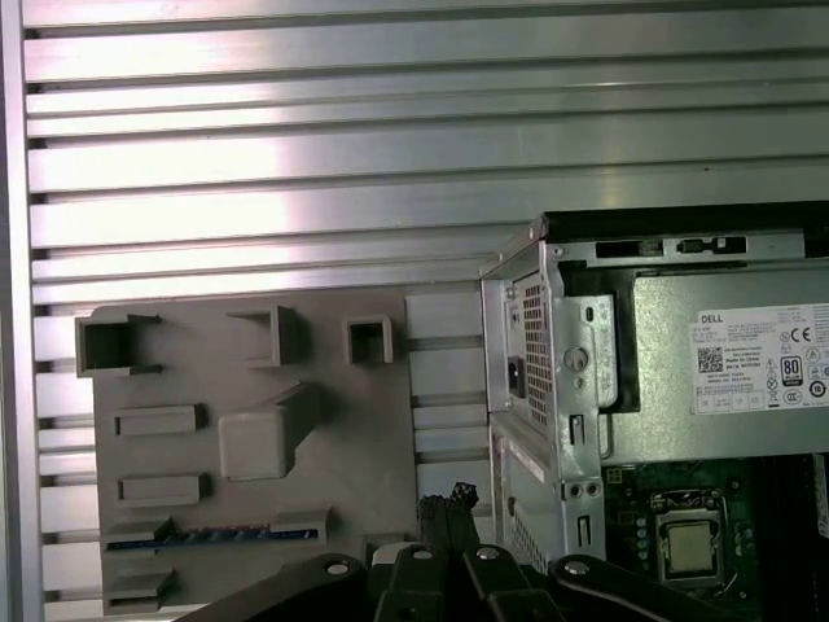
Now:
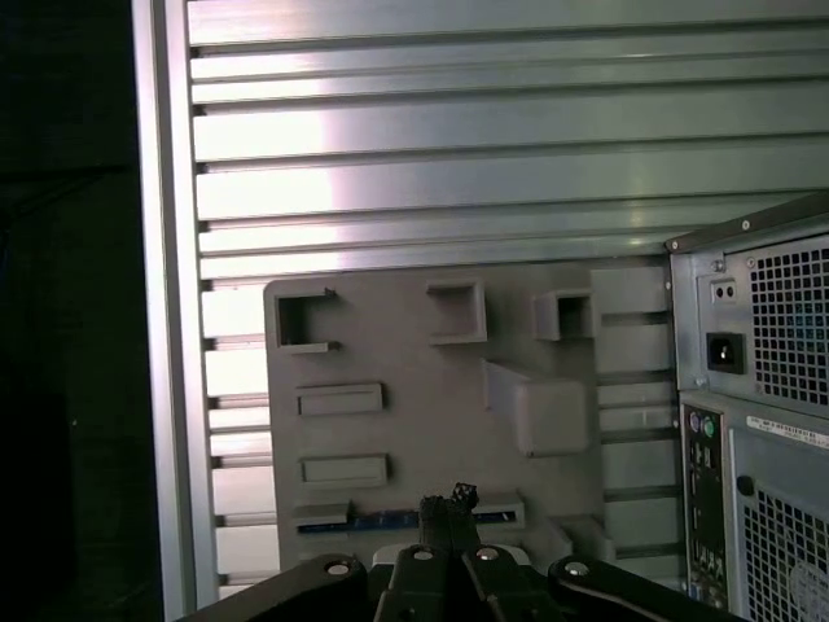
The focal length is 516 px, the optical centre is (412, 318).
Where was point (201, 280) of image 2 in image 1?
[34, 305]
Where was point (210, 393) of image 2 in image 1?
[42, 414]
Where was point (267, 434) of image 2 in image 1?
[93, 454]
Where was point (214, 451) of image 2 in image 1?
[45, 470]
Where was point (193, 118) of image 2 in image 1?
[29, 151]
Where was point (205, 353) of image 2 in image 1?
[37, 375]
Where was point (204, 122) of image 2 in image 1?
[42, 155]
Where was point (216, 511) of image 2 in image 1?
[45, 528]
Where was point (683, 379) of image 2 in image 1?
[493, 401]
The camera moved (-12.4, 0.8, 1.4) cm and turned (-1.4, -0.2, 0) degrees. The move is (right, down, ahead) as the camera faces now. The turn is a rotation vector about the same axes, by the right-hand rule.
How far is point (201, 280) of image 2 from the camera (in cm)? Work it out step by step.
Same point in image 1: (34, 305)
Lens distortion: small
Without the rotation = (34, 305) rotated by (1.4, 0.2, 0) degrees = (36, 292)
Shift in x = 36 - 201 = -165 px
Pixels from centre = 36 - 412 = -376 px
Depth = (focal length * move right - pixels from centre * move ahead) / shift = (516 * (-12.4) - (-376) * 1.4) / (-165) = (-6398.4 - (-526.4)) / (-165) = -5872 / (-165) = 35.6 cm
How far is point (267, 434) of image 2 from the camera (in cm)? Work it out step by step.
Same point in image 1: (93, 454)
Lens distortion: small
Without the rotation = (93, 454) rotated by (1.4, 0.2, 0) degrees = (97, 440)
Shift in x = 97 - 267 = -170 px
Pixels from centre = 97 - 412 = -315 px
Depth = (focal length * move right - pixels from centre * move ahead) / shift = (516 * (-12.4) - (-315) * 1.4) / (-170) = (-6398.4 - (-441)) / (-170) = -5957.4 / (-170) = 35.0 cm
